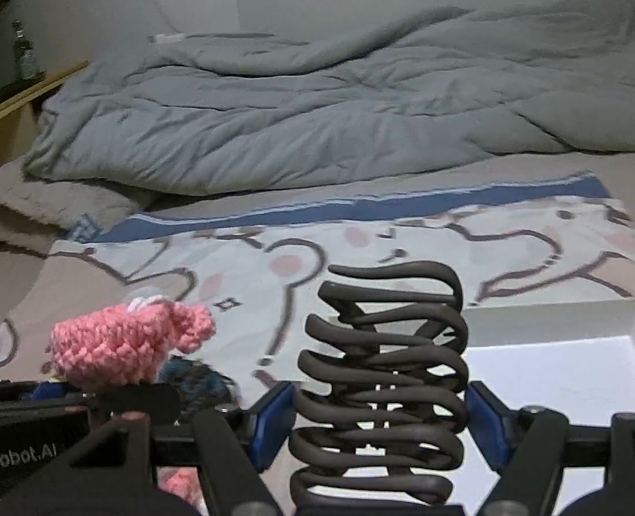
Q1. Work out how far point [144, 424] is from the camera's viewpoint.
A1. About 0.082 m.

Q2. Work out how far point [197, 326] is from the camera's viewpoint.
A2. About 0.169 m.

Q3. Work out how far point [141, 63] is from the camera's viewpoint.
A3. About 0.946 m.

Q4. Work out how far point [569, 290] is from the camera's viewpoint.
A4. About 0.416 m.

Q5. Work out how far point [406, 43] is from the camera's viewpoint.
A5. About 0.956 m.

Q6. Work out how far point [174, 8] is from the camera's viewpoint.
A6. About 1.120 m.

